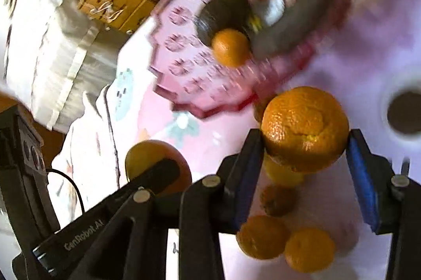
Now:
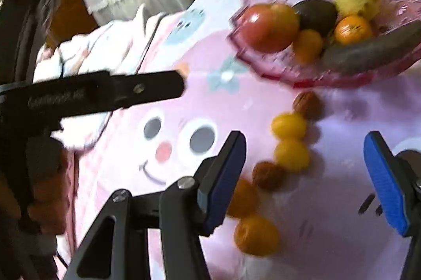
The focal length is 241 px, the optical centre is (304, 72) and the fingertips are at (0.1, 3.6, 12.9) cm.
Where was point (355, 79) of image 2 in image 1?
[299, 58]
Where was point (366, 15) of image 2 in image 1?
out of view
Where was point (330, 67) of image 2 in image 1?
[267, 55]
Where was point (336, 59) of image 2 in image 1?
[269, 44]
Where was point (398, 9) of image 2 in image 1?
out of view
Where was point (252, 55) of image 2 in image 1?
[184, 97]
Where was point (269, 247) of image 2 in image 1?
[328, 253]
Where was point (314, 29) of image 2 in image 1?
[229, 27]
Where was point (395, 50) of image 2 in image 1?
out of view
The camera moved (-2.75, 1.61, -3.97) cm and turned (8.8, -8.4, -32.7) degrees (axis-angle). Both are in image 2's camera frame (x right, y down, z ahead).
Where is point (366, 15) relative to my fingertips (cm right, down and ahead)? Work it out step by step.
Match in image 1: out of view, so can't triangulate
Estimated depth ≈ 29.9 cm
Right of the camera ≈ 8.0 cm
Down from the camera ≈ -7.4 cm
Offset = (right, down, depth) − fingertips = (8.0, -7.4, 29.9) − (0.1, 3.6, 12.9) = (7.9, -11.0, 17.0) cm
If I closed now, would that point be between the fingertips? no
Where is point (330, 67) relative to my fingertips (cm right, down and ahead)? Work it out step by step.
Match in image 1: (267, 55)
Lens distortion: small
Corrected for the turn = (267, 55) rotated by (-8.8, 8.4, 32.7) degrees = (305, 83)
Disparity in x = 305 − 330 = -25 px
Pixels from centre = 305 − 304 = 1 px
Depth = (focal length × move right − pixels from centre × move ahead) / disparity = (241 × (-2.75) − 1 × (-3.97)) / (-25) = (-662.75 − (-3.97)) / (-25) = -658.78 / (-25) = 26.4 cm
Right of the camera = (x − centre x) × depth / focal length = (330 − 304) × 26.4 / 241 = 2.8 cm
Down from the camera = (y − centre y) × depth / focal length = (67 − 72) × 26.4 / 241 = -0.5 cm
Offset = (right, down, depth) − fingertips = (2.8, -0.5, 26.4) − (0.1, 3.6, 12.9) = (2.7, -4.1, 13.5) cm
If I closed now, would that point be between the fingertips? no
